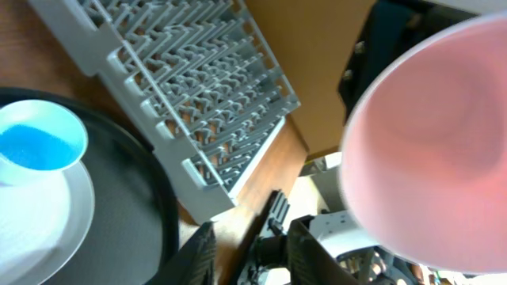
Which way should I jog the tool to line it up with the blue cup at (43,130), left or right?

left

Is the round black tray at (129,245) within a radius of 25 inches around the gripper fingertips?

yes

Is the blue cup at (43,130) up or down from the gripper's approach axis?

down

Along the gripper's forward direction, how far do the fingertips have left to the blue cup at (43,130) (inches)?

~7.6 inches

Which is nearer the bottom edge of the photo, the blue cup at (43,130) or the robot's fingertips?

the robot's fingertips

